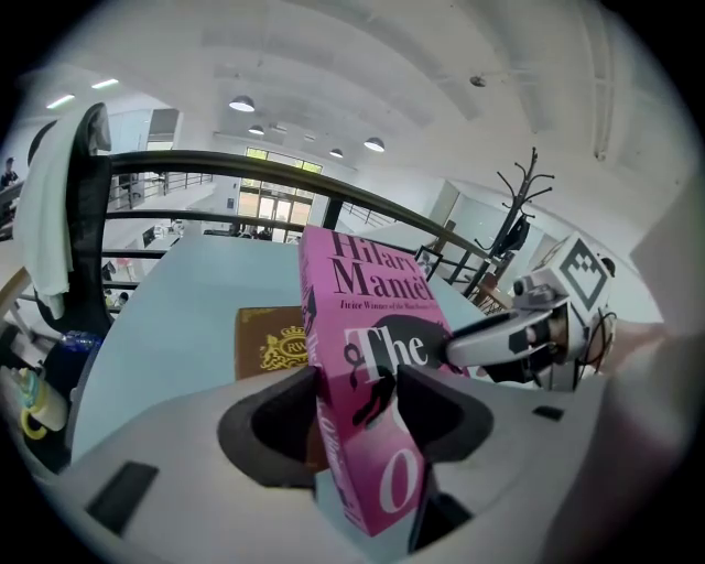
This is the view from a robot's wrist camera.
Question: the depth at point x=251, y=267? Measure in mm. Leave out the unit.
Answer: 397

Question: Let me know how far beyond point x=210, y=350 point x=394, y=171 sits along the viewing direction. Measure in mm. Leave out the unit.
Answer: 4497

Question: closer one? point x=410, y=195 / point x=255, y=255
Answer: point x=255, y=255

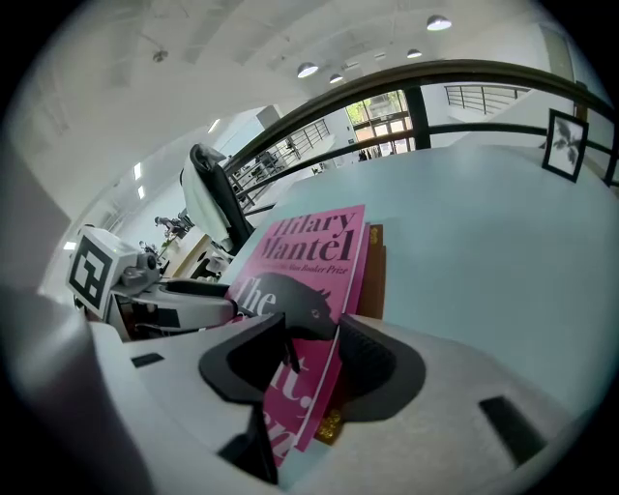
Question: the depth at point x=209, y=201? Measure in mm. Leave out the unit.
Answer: 599

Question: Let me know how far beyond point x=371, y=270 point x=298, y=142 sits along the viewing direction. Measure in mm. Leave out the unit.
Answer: 4468

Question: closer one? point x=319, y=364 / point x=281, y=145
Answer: point x=319, y=364

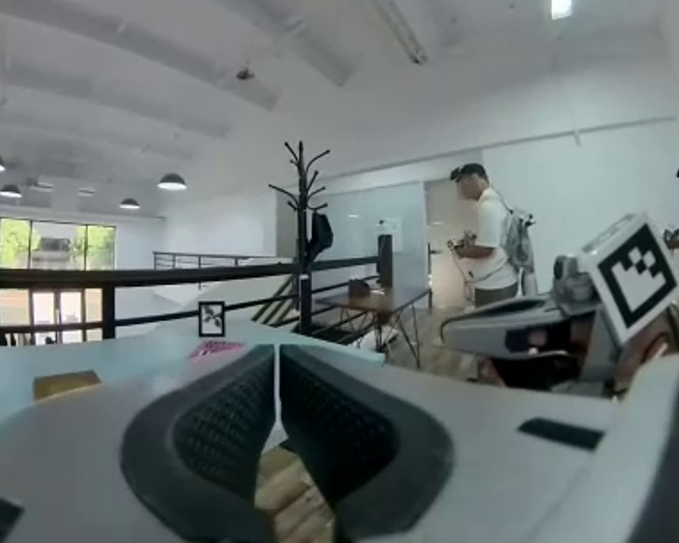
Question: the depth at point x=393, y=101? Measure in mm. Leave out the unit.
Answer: 3184

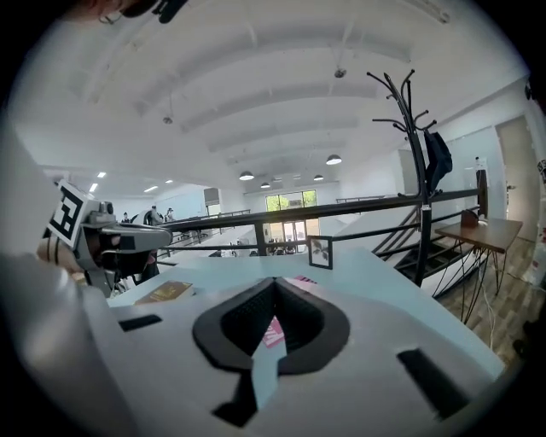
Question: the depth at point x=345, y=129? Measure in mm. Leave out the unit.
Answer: 3830

